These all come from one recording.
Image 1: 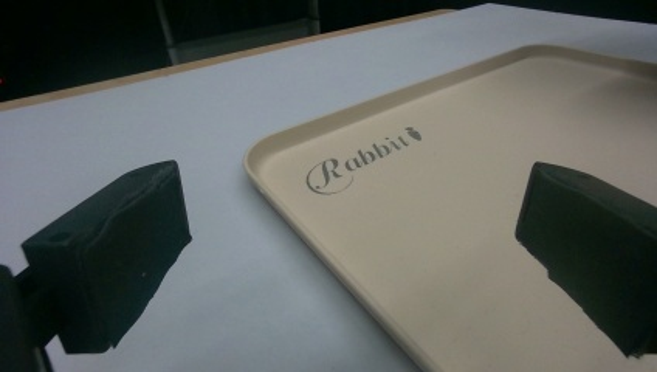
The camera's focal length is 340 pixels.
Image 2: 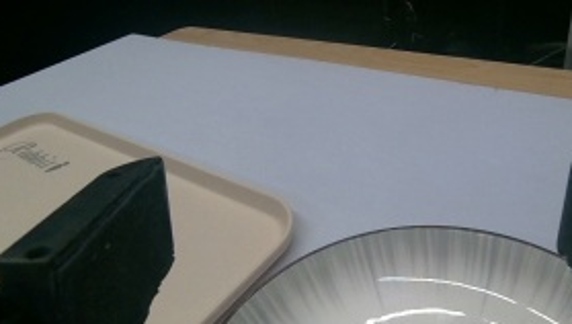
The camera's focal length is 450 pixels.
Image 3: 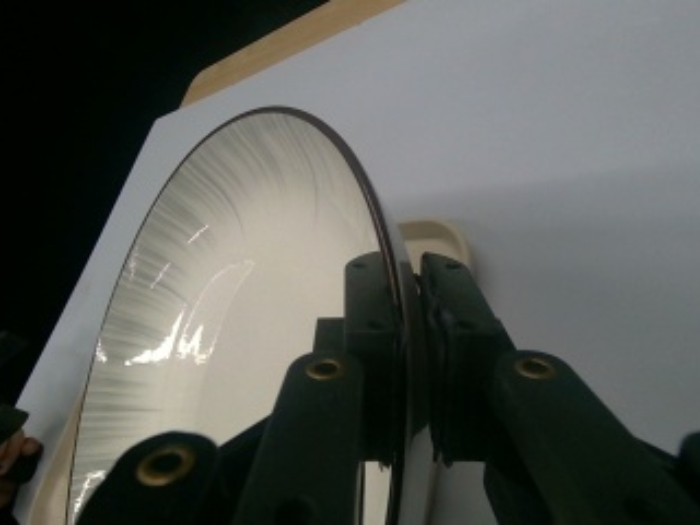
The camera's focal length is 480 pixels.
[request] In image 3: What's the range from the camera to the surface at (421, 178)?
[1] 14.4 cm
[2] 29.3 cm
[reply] 2
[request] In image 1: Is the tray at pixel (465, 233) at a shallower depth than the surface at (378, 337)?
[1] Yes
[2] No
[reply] 2
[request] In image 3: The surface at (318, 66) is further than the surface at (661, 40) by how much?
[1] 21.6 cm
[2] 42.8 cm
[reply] 1
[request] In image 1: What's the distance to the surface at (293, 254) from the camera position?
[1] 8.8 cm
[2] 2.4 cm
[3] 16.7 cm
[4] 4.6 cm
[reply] 3
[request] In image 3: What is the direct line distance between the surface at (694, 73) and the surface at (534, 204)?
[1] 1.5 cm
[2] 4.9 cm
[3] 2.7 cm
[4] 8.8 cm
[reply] 4
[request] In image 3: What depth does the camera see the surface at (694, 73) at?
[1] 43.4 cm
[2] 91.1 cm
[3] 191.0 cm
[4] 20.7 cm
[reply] 4
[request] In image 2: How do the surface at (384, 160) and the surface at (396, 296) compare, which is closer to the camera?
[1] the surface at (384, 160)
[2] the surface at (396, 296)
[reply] 2
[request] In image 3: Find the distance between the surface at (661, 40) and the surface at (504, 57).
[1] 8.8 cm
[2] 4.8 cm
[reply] 1
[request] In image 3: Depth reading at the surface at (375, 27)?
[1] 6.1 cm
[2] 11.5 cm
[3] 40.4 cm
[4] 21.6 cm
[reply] 3
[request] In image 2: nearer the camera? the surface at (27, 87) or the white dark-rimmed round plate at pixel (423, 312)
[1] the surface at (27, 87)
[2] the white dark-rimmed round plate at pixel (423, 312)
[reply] 2
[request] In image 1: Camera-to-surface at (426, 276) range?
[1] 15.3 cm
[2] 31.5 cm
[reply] 1
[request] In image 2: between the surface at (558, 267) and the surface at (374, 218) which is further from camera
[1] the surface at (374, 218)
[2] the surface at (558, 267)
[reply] 1
